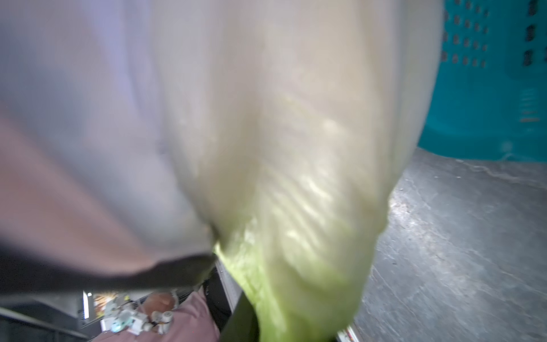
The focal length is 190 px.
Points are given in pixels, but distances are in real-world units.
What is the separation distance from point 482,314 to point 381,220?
208 mm

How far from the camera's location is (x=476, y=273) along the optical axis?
0.573 feet

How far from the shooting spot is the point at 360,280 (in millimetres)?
71

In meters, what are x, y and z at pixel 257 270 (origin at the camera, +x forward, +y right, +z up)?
(0.064, -0.006, -0.032)

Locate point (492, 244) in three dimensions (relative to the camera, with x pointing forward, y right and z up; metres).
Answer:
(0.164, 0.186, -0.063)

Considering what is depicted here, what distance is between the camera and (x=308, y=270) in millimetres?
64

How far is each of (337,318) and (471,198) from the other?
0.188 m

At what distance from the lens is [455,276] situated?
187 millimetres

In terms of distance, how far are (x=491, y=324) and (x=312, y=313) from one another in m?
0.231

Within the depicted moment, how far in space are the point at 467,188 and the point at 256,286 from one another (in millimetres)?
209

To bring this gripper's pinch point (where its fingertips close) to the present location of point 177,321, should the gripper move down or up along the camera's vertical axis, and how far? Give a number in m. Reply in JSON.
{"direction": "down", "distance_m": 0.555}

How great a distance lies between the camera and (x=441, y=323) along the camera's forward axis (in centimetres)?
20.2

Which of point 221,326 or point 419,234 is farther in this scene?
point 221,326

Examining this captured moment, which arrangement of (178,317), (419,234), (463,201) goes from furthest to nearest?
(178,317) → (419,234) → (463,201)

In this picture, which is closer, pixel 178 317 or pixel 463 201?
pixel 463 201

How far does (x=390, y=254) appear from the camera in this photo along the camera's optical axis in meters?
0.233

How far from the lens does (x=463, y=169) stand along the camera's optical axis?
6.73 inches

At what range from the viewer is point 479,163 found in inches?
6.39

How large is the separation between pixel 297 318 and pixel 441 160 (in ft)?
0.659

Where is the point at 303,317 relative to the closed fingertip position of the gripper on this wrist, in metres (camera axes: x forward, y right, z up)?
(-0.036, 0.008, 0.007)

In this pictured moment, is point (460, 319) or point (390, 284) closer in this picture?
point (460, 319)

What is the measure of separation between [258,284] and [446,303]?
245mm

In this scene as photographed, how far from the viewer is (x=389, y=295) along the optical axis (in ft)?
0.796

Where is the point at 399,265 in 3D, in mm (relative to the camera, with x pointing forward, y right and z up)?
(227, 148, -109)

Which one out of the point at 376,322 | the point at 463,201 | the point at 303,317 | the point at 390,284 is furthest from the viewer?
the point at 376,322

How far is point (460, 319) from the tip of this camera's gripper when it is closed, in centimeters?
22.5

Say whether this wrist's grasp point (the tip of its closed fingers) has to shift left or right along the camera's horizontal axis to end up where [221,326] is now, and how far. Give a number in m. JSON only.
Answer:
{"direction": "left", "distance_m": 0.238}
